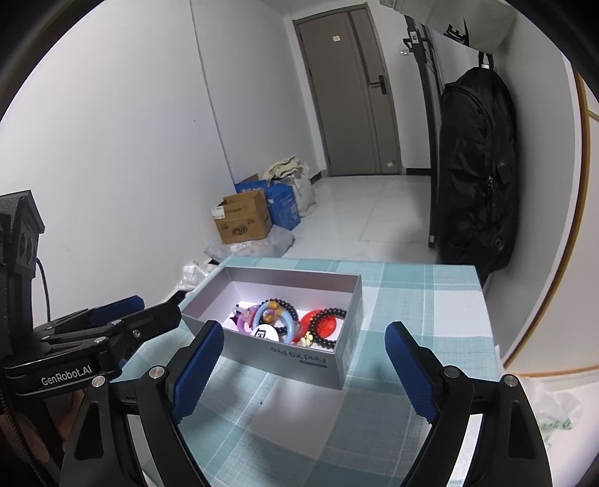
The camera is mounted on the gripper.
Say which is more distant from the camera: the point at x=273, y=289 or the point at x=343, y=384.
the point at x=273, y=289
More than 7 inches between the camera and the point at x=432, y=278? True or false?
true
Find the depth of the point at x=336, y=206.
67.2 inches
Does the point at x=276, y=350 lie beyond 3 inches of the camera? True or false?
true
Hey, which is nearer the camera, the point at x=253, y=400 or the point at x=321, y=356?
the point at x=321, y=356
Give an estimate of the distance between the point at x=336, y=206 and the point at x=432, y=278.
58.8 inches
